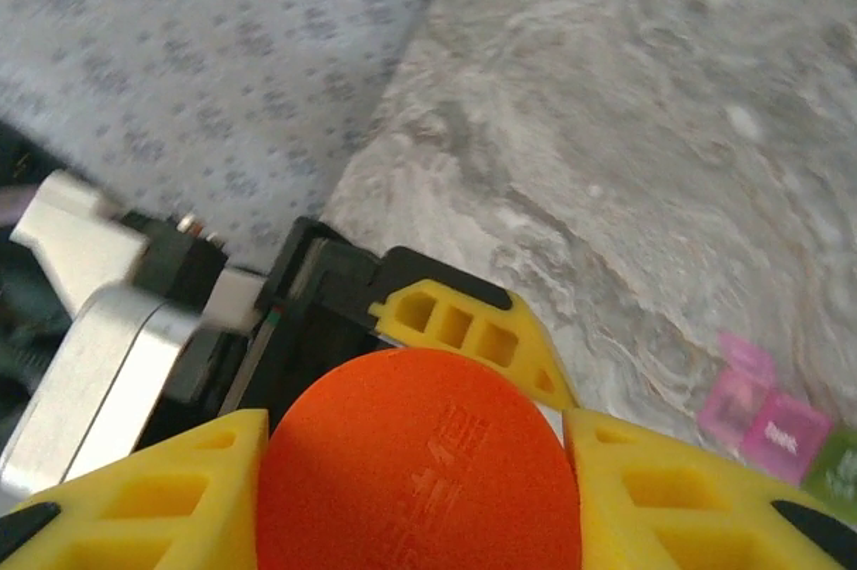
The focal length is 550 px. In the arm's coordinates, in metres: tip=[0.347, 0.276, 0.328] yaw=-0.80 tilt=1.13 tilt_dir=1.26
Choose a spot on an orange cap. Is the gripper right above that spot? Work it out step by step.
Orange cap: pixel (412, 460)
Going straight down, the gripper lands at: (413, 440)
Gap right in the image ≈ 0.009 m
Gap up in the image ≈ -0.005 m
Image right, in the arm's axes = (cos(yaw), sin(yaw)) = (cos(-0.80), sin(-0.80)) = (0.697, -0.717)
Image up, in the arm's axes = (-sin(yaw), cos(yaw)) = (0.717, 0.697)
Move = gap right · image right + gap up · image up = 0.009 · (0.697, -0.717) + (-0.005) · (0.717, 0.697) = (0.003, -0.010) m
Goal = tip + move = (0.347, 0.276) + (0.003, -0.010) = (0.350, 0.266) m
Length of the move = √(0.003² + (-0.010)²) = 0.010 m
Lined up (within 0.02 m)? 0.010 < 0.02, so yes
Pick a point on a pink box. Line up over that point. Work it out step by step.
Pink box: pixel (782, 442)
Going straight down, the gripper lands at: (413, 440)
Gap right in the image ≈ -0.010 m (measured parallel to the ground, though from here the point appears right of the landing spot)
Gap up in the image ≈ 0.021 m
Image right, in the arm's axes = (cos(yaw), sin(yaw)) = (cos(-0.80), sin(-0.80)) = (0.697, -0.717)
Image up, in the arm's axes = (-sin(yaw), cos(yaw)) = (0.717, 0.697)
Move = gap right · image right + gap up · image up = -0.010 · (0.697, -0.717) + 0.021 · (0.717, 0.697) = (0.008, 0.022) m
Goal = tip + move = (0.347, 0.276) + (0.008, 0.022) = (0.355, 0.298) m
Length of the move = √(0.008² + 0.022²) = 0.023 m
Already lined up (within 0.02 m)? 0.023 ≥ 0.02, so no
